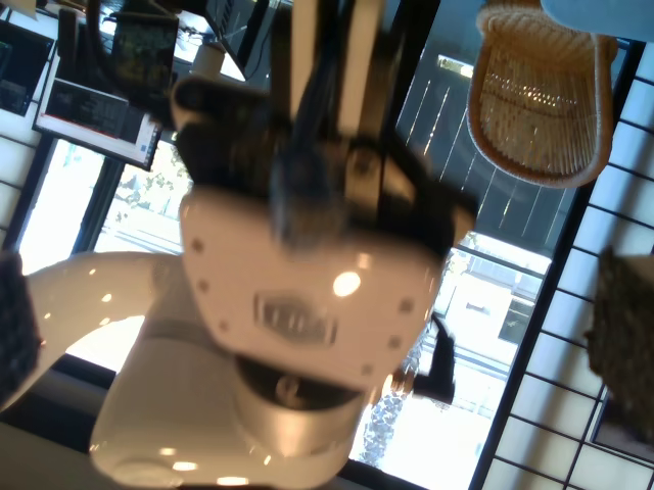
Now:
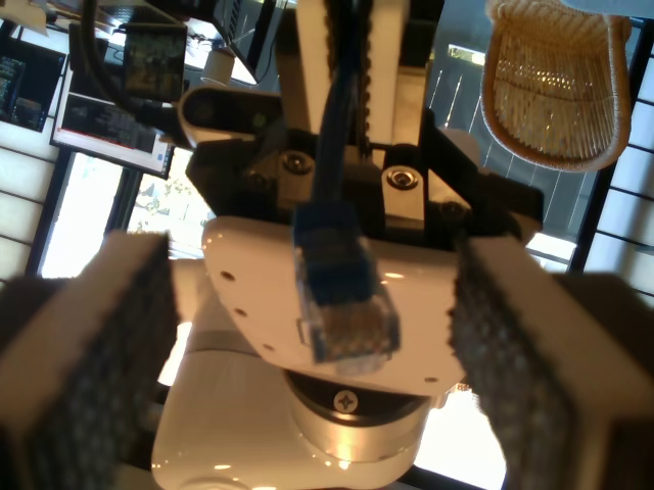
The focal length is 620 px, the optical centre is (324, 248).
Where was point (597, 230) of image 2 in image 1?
[573, 246]
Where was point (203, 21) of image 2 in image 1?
[195, 15]
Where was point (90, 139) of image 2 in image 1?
[73, 126]
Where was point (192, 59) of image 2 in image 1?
[182, 52]
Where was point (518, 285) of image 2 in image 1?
moved
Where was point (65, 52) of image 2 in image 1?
[54, 37]
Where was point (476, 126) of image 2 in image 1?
[461, 137]
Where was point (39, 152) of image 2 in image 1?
[20, 136]
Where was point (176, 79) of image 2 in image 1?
[164, 70]
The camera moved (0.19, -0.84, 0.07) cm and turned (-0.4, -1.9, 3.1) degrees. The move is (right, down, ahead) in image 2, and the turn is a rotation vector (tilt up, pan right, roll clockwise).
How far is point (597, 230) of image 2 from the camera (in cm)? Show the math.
Match in image 1: (573, 246)
Lens distortion: small
With the camera's turn undone = (573, 246) rotated by (0.4, 1.9, -3.1) degrees = (597, 227)
Parallax in y = 227 - 230 = -3 px, too small to triangulate
Depth by eye: about 222.6 cm
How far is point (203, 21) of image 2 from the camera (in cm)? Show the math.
Match in image 1: (195, 15)
Lens distortion: small
With the camera's turn undone = (195, 15) rotated by (0.4, 1.9, -3.1) degrees = (204, 18)
Parallax in y = 18 - 21 = -3 px, too small to triangulate
Depth by eye: about 170.1 cm
